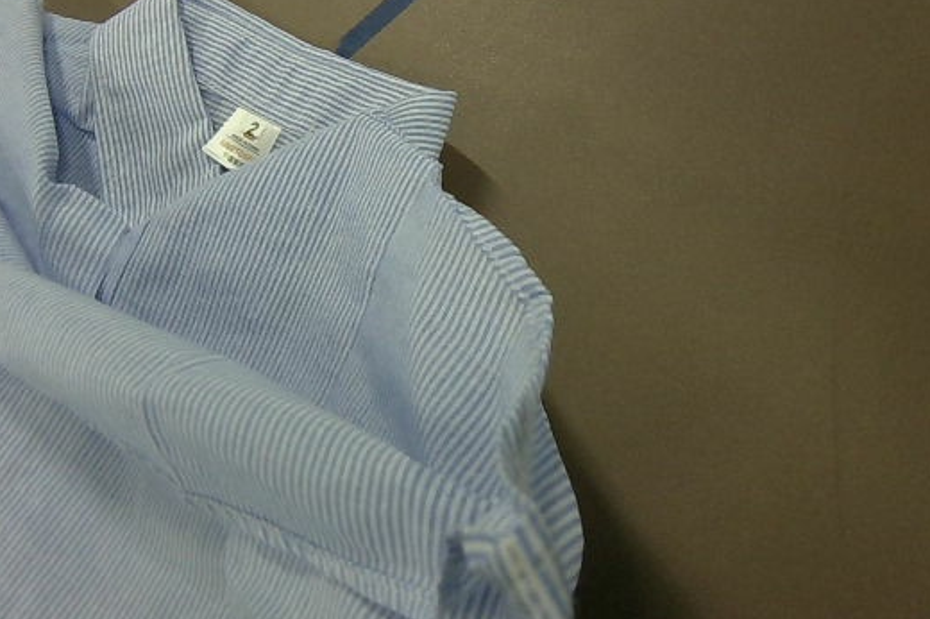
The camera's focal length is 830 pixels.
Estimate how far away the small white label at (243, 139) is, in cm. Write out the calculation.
Actual span ≈ 2.4 cm
Edges: (222, 165), (262, 119)
Span in the image = √((262 - 222)² + (165 - 119)²) = 61 px
Distance from the camera = focal length × actual span / span in the image = 830 × 2.4 / 61 = 32.7 cm
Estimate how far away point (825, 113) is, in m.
0.28
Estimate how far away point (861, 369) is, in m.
0.25
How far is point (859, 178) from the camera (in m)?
0.27
